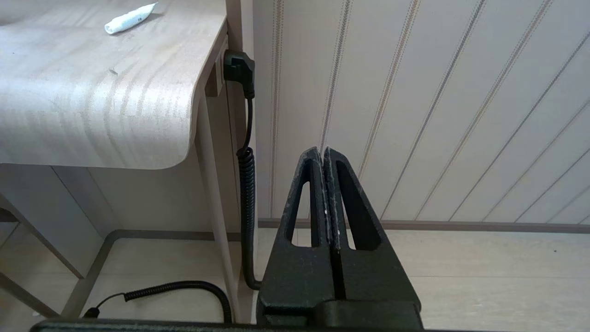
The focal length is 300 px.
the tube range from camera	12 in
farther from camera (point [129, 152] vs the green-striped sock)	Not in frame
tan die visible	No
